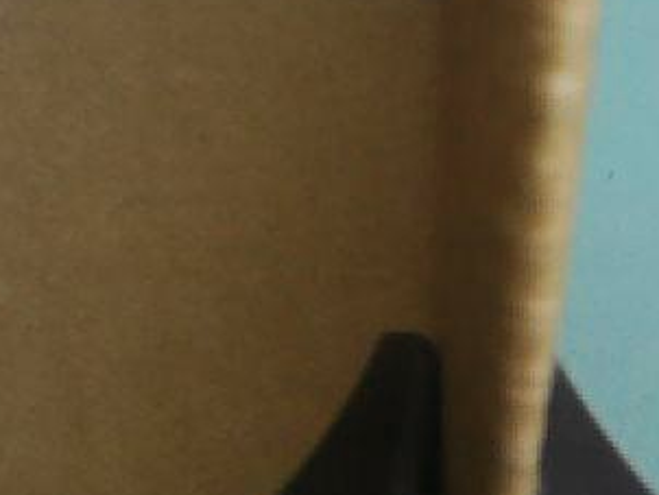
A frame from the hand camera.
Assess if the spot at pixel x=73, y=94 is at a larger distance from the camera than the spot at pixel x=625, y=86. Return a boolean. false
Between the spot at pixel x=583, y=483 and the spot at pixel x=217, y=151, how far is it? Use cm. approximately 9.8 cm
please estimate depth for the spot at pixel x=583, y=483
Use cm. approximately 8.8 cm
